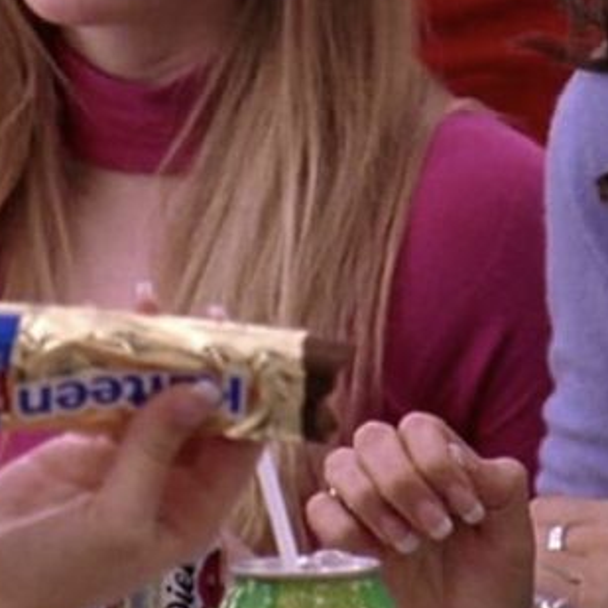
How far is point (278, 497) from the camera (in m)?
3.144
